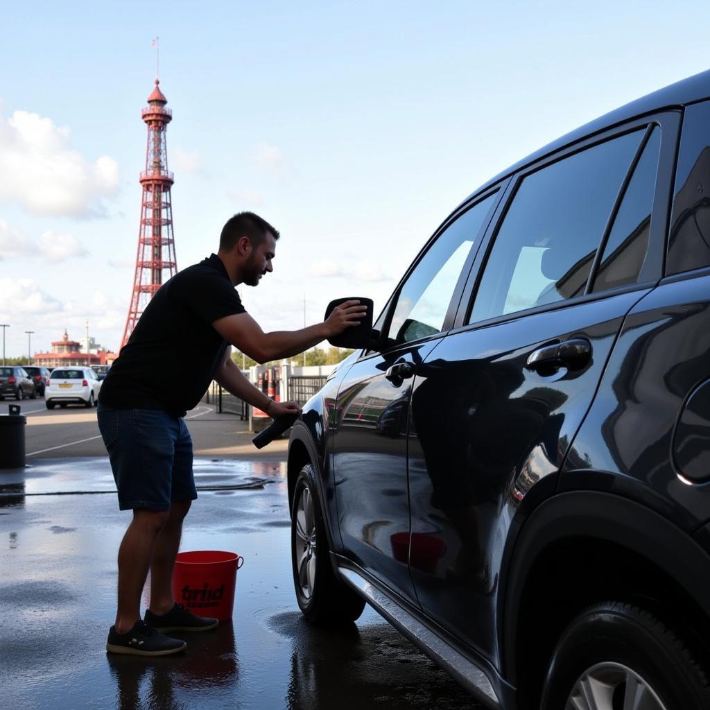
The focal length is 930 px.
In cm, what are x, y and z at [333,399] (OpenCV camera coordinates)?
(-9, 19, 402)

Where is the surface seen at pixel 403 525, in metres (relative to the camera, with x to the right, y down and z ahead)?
(0.15, 0.54, 2.94)

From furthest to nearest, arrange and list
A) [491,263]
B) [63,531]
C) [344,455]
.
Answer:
1. [63,531]
2. [344,455]
3. [491,263]

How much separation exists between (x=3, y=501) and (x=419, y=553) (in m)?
7.29

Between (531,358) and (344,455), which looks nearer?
(531,358)

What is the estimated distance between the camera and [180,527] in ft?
15.1

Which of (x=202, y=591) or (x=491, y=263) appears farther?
(x=202, y=591)

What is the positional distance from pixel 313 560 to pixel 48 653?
4.06 ft

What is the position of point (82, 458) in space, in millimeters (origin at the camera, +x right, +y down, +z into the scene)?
(-4037, 1538, 13820)

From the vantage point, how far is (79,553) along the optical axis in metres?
6.38

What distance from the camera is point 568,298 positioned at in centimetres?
227

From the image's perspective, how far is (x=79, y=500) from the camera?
30.1 feet

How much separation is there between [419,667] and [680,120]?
262 cm

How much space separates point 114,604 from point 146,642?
3.28ft

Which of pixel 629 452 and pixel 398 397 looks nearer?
pixel 629 452

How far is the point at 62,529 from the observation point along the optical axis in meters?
7.41

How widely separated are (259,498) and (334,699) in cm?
578

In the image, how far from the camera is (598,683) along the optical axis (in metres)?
1.83

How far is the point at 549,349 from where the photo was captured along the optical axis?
2088mm

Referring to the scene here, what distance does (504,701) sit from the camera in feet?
7.15

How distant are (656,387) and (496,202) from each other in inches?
57.6

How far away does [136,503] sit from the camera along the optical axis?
408 cm

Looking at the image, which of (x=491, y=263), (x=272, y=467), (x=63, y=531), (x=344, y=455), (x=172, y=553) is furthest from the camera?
(x=272, y=467)
